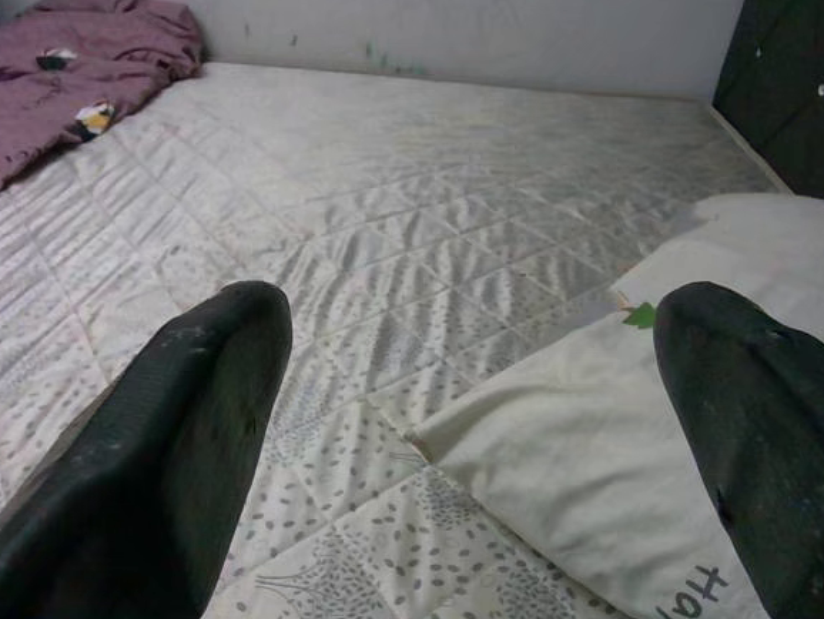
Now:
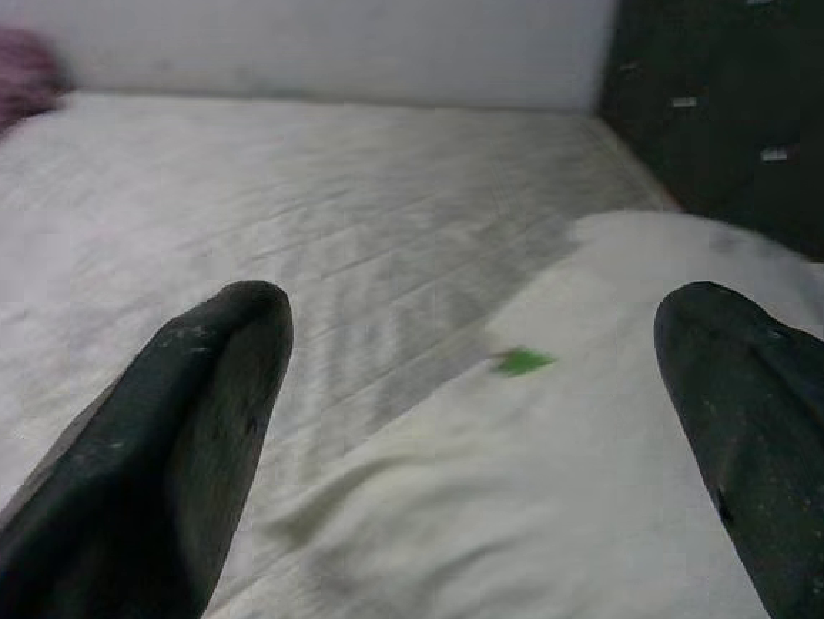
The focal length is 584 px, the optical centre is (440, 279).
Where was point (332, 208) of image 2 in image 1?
[449, 178]
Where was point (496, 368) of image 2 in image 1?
[622, 321]
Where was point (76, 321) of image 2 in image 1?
[222, 258]
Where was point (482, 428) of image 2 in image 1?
[614, 370]
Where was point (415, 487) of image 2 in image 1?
[548, 415]
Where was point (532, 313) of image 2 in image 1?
[660, 275]
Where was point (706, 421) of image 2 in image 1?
on the gripper
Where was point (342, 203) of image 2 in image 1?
[458, 173]
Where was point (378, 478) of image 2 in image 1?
[512, 405]
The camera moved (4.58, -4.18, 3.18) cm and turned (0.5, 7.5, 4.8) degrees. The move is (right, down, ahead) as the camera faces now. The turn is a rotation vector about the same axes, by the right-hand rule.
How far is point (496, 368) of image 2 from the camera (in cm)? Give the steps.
In image 1: (622, 321)
Lens distortion: small
With the camera's turn undone = (622, 321) rotated by (-0.5, -7.5, -4.8) degrees = (544, 313)
Parallax in y = 313 − 368 = -55 px
Pixels from centre = 313 − 279 = 34 px
Depth = (focal length × move down − pixels from centre × move ahead) / parallax = (584 × (-4.18) − 34 × 3.18) / (-55) = (-2441.12 − 108.12) / (-55) = -2549.24 / (-55) = 46.3 cm
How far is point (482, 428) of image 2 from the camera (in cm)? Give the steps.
In image 1: (614, 370)
Lens distortion: small
With the camera's turn undone = (614, 370) rotated by (-0.5, -7.5, -4.8) degrees = (541, 361)
Parallax in y = 361 − 428 = -67 px
Pixels from centre = 361 − 279 = 82 px
Depth = (focal length × move down − pixels from centre × move ahead) / parallax = (584 × (-4.18) − 82 × 3.18) / (-67) = (-2441.12 − 260.76) / (-67) = -2701.88 / (-67) = 40.3 cm
